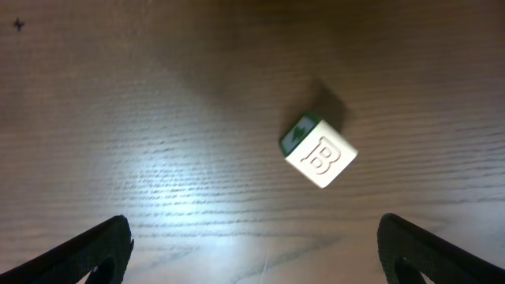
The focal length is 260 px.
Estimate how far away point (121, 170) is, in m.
0.171
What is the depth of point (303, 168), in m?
0.145
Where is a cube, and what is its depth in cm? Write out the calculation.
Location: (318, 152)
Opposite edges: (292, 128), (339, 172)
Apparent size = √((339 − 292)² + (172 − 128)²) = 64 px
Actual size ≈ 3.8 cm
Depth = focal length × actual size / apparent size = 260 × 3.8 / 64 = 15.4 cm
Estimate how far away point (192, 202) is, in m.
0.181
